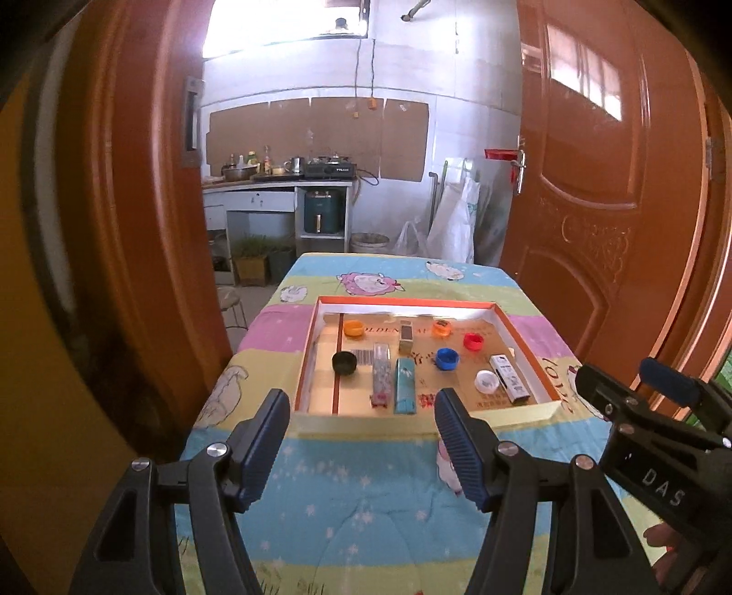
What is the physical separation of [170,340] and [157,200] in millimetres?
135

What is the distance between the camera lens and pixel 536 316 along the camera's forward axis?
1.598ft

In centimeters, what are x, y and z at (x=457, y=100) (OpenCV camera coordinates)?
(72.5, -169.5, 159.3)

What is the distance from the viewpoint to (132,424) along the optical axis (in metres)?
0.173

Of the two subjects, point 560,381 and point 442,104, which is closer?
point 560,381

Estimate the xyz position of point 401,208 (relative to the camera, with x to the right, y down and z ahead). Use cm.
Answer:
(29.4, -85.6, 202.8)

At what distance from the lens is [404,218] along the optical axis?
6.778 feet

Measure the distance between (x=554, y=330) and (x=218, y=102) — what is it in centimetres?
267.5

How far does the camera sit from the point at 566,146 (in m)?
0.583

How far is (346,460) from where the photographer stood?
0.785 ft

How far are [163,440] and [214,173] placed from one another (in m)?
2.430

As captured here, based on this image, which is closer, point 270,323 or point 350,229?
point 270,323

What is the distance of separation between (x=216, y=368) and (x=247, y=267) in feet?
5.662

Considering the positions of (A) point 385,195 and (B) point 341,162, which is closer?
(B) point 341,162

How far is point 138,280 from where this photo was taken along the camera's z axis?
181mm

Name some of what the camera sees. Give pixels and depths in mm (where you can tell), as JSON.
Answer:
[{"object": "gold box", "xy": [406, 337], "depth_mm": 362}, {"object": "black cap", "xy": [344, 363], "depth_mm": 332}, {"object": "white printed box", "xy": [509, 380], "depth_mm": 316}, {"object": "teal box", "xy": [405, 386], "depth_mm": 306}, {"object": "clear patterned box", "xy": [381, 375]}, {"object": "white cap", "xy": [486, 381], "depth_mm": 317}]

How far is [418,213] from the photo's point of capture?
2.045 metres

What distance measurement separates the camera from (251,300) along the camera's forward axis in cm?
175.5
